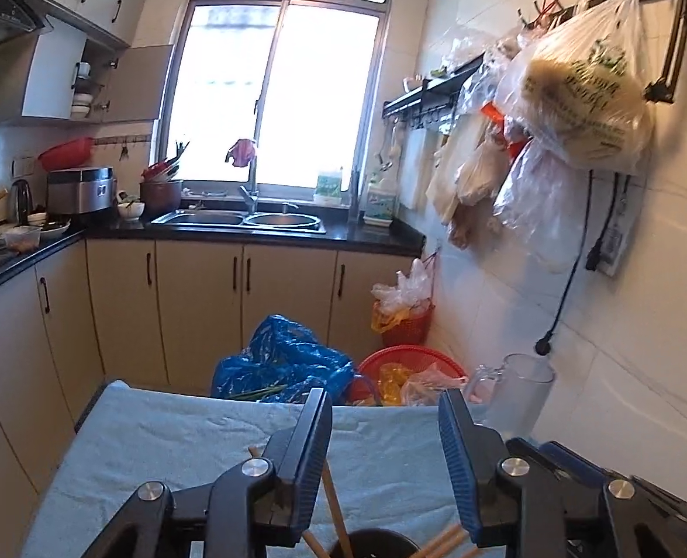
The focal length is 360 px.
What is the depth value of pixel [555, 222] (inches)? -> 23.0 inches.
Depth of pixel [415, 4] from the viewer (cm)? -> 155.0 centimeters.
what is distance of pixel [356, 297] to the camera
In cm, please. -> 144.4 centimeters.
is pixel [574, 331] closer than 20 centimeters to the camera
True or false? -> False.
